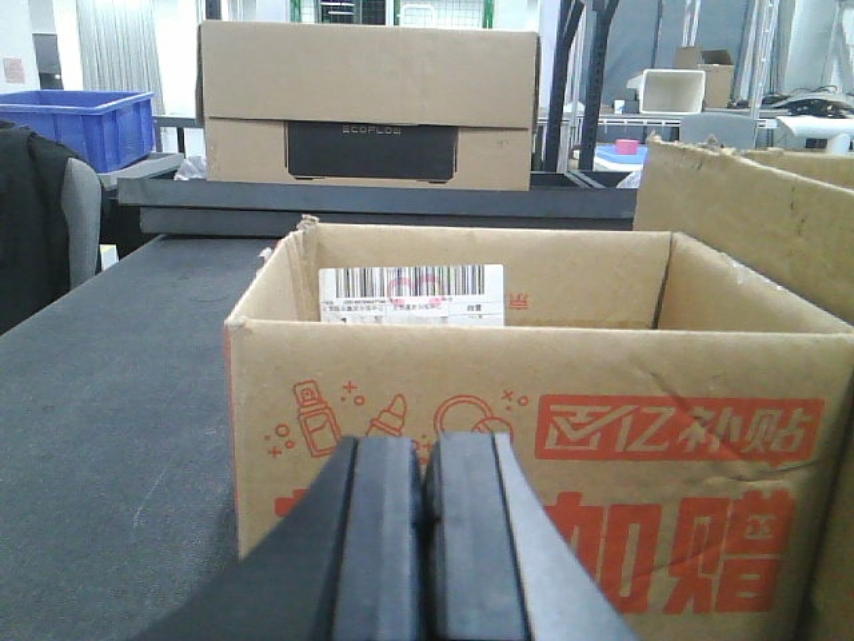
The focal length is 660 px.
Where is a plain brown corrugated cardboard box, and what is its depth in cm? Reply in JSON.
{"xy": [747, 215], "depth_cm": 33.2}
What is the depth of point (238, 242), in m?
0.941
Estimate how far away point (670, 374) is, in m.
0.230
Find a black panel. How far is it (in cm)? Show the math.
Position in the image: (371, 154)
Opposite edges: (285, 148), (455, 154)
Apparent size = √((455 - 285)² + (154 - 148)²) = 170 px
Physical size ≈ 24.0 cm
Depth = focal length × physical size / apparent size = 660 × 24.0 / 170 = 93.2 cm
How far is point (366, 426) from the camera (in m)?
0.233
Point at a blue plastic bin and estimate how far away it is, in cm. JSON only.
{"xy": [80, 120], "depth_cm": 143.8}
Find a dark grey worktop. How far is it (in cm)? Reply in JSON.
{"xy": [122, 402], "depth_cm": 48.9}
